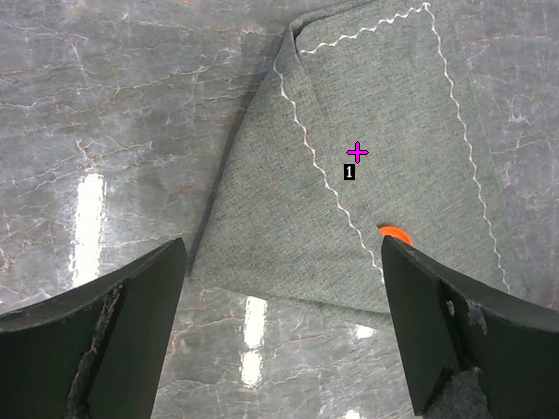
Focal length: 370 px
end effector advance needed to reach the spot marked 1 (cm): 16.8
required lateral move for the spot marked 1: right
